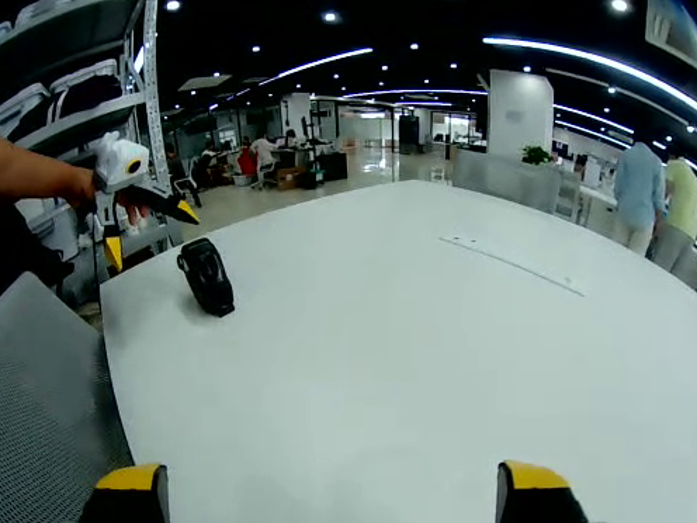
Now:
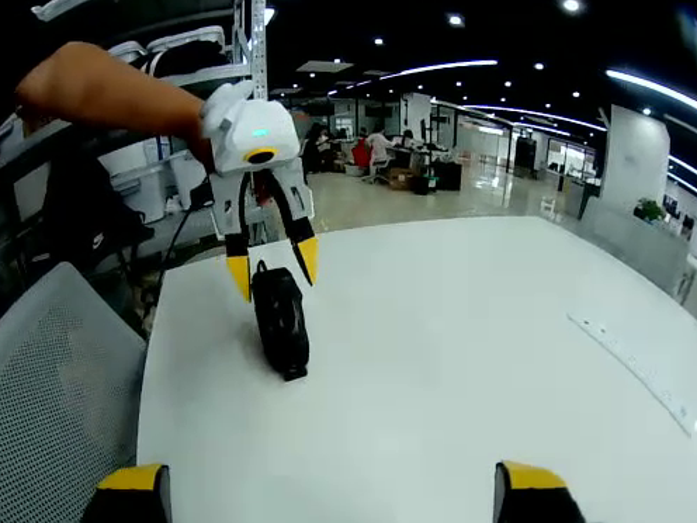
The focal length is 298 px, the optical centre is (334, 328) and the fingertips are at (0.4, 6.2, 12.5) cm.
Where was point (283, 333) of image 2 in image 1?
[211, 280]
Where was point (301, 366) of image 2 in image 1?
[229, 303]
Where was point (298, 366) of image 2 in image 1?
[227, 303]
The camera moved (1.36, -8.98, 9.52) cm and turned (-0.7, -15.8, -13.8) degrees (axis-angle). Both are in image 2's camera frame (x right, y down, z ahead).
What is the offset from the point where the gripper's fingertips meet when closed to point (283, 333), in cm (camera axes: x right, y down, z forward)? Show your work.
In image 1: (211, 280)
Lens distortion: too large to triangulate
Estimated depth: about 28.4 cm
Right of the camera = (x - centre x) * depth / focal length = (283 - 334) * 28.4 / 298 = -4.9 cm
Down from the camera = (y - centre y) * depth / focal length = (333 - 328) * 28.4 / 298 = 0.5 cm
From the fingertips = (right, down, depth) - fingertips = (-4.9, 0.5, 28.4) - (0.4, 6.2, 12.5) = (-5.3, -5.7, 15.9) cm
Between the fingers? no
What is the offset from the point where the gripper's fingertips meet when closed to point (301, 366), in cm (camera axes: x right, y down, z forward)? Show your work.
In image 1: (229, 303)
Lens distortion: small
Without the rotation = (229, 303) rotated by (0.7, 15.8, 13.8) degrees = (323, 287)
Disparity in y = 287 - 366 = -79 px
Pixels from centre = 287 - 328 = -41 px
Depth = (focal length * move down - pixels from centre * move ahead) / disparity = (298 * (-8.98) - (-41) * 9.52) / (-79) = (-2676.04 - (-390.32)) / (-79) = -2285.72 / (-79) = 28.9 cm
Right of the camera = (x - centre x) * depth / focal length = (301 - 334) * 28.9 / 298 = -3.2 cm
Down from the camera = (y - centre y) * depth / focal length = (366 - 328) * 28.9 / 298 = 3.7 cm
From the fingertips = (right, down, depth) - fingertips = (-3.2, 3.7, 28.9) - (0.4, 6.2, 12.5) = (-3.6, -2.5, 16.4) cm
Between the fingers? no
